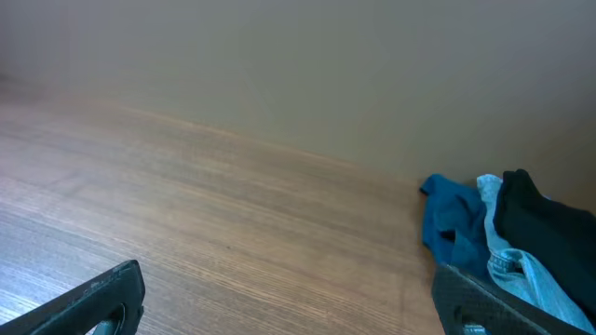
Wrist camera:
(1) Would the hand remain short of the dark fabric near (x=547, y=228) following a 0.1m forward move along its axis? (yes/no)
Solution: Yes
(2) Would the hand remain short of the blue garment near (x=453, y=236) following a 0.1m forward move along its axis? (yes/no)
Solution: Yes
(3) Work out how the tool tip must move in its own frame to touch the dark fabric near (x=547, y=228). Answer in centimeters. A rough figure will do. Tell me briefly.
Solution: You'd move 32cm right, 16cm down and 25cm forward.
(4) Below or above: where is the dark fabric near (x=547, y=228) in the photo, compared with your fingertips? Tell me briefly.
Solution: In the photo, the dark fabric near (x=547, y=228) is above the fingertips.
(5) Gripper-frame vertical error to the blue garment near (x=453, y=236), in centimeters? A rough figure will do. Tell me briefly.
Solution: Shift 18cm down.
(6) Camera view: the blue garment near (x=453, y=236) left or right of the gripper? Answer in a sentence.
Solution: Relative to the end effector, the blue garment near (x=453, y=236) falls on the right.
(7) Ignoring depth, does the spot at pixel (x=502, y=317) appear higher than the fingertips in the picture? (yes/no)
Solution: No.
